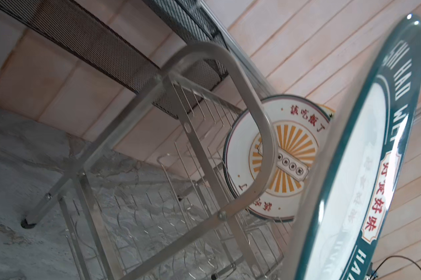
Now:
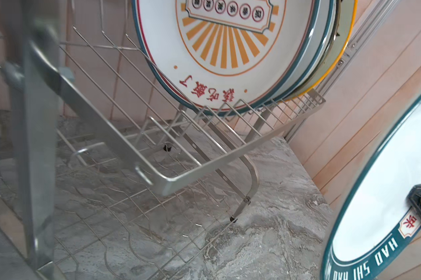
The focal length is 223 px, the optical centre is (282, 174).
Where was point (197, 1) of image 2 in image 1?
[266, 148]
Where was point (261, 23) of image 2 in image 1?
[300, 176]
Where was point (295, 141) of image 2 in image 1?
hidden
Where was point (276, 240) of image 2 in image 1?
out of view
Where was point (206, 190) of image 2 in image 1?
[199, 244]
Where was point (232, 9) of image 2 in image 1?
[286, 162]
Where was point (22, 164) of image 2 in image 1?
[183, 239]
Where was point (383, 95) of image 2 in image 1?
hidden
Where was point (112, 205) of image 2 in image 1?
[128, 239]
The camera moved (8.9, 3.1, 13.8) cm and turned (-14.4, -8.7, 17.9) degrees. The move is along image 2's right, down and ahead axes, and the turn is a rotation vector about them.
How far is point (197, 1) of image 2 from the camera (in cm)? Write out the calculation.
In image 1: (266, 148)
Lens distortion: small, but non-square pixels can throw off triangulation
Estimated depth: about 22.7 cm
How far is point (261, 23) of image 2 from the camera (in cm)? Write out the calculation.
In image 1: (300, 176)
Lens distortion: small, but non-square pixels can throw off triangulation
Estimated depth: about 21.2 cm
